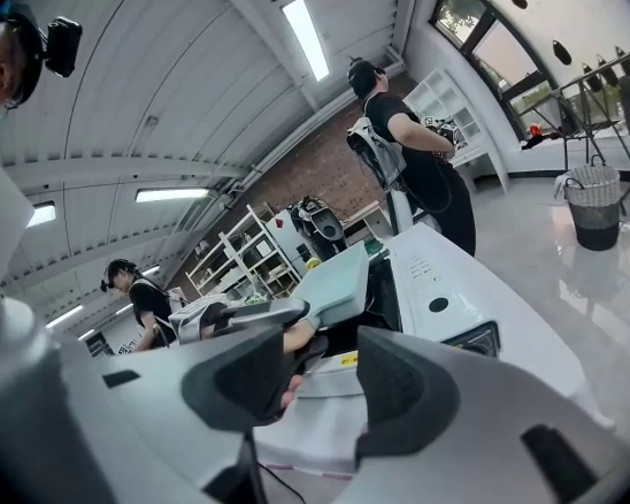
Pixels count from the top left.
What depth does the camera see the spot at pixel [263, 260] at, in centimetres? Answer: 339.0 cm.
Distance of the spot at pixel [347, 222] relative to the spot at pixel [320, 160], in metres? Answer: roughly 1.356 m
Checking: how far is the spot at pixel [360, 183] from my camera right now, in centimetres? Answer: 302.7 cm or so.
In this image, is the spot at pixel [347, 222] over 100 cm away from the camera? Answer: yes
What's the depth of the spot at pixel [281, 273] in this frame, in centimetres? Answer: Roughly 335.9 cm.
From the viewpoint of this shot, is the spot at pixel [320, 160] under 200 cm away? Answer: no
